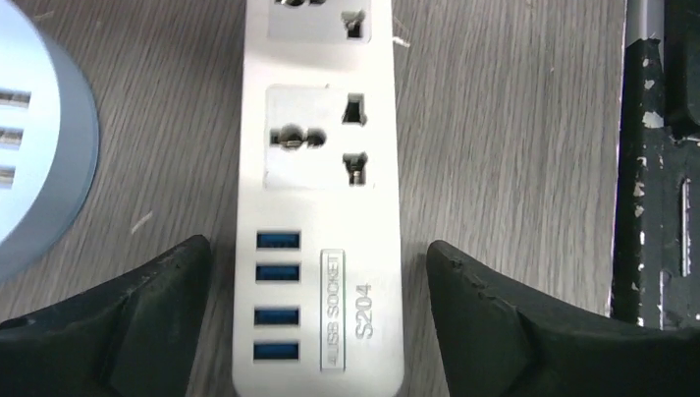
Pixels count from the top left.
Input: Could you check which is nearer to the camera, the spot at pixel 602,251 or the strip seen at 321,154?
Output: the strip seen at 321,154
Input: How far is the black base rail seen at 675,154 to the strip seen at 321,154?
Output: 0.149 metres
Input: What distance is the black base rail seen at 675,154 from the camera at?
Output: 0.179 metres
Input: Estimate depth: the spot at pixel 446,13.
Output: 0.181 metres
Input: Is the spot at pixel 503,133 farther from the camera than the spot at pixel 314,253? Return a boolean.
Output: true
Input: Please tell me the depth of the spot at pixel 163,97 as seen from the camera.
Output: 0.159 metres
Input: how far is it the spot at pixel 446,13 to the spot at pixel 602,251
Output: 0.114 metres
Input: Depth order question: does the spot at pixel 229,222 come after the spot at pixel 656,64 going away from the camera? Return a boolean.
Output: false
